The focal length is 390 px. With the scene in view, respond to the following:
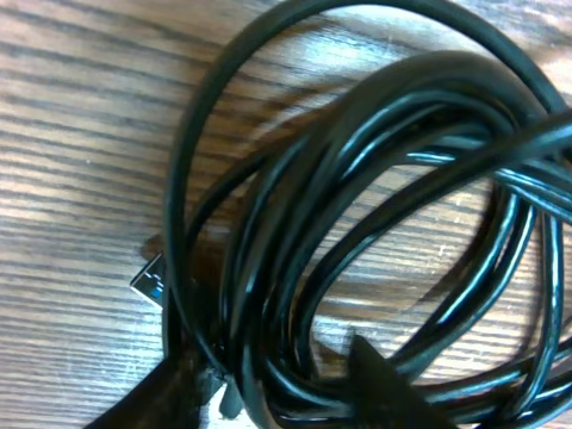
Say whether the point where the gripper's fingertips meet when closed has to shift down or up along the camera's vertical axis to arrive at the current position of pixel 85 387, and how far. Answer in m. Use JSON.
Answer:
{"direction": "down", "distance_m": 0.022}

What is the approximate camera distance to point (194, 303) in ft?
0.32

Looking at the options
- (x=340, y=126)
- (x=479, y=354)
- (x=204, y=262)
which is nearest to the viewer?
(x=340, y=126)

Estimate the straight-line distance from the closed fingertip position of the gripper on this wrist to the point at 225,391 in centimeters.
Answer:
2.7

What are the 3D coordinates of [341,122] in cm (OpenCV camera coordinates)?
(1.2, -2.0, 8.4)

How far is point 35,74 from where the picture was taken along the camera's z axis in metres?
0.09

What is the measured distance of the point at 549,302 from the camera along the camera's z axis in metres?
0.12

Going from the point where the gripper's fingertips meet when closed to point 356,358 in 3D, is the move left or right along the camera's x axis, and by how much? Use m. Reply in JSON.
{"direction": "right", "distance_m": 0.017}

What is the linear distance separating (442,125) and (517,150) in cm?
1.8

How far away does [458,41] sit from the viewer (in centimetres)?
9.6

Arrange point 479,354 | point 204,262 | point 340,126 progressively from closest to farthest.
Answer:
point 340,126 → point 204,262 → point 479,354

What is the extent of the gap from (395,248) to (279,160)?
4.7cm

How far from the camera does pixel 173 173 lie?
95mm

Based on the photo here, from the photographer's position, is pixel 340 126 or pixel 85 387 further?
pixel 85 387

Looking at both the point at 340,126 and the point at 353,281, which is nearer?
the point at 340,126

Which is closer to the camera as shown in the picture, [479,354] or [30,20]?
[30,20]

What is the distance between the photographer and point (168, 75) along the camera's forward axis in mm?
93

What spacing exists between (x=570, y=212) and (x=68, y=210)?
0.420ft

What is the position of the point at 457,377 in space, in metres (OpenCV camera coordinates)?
(0.060, 0.057, 0.135)

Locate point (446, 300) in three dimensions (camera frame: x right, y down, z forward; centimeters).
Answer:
(4.9, 2.6, 11.8)

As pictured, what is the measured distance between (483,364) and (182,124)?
0.410ft

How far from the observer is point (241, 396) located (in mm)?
100

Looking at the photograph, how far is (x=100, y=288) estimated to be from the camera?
0.11m

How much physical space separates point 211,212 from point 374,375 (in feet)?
0.18

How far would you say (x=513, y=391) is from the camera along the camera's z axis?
0.428ft

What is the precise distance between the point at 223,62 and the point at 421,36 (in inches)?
1.92

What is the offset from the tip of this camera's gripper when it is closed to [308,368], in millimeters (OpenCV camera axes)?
(8, 9, 11)
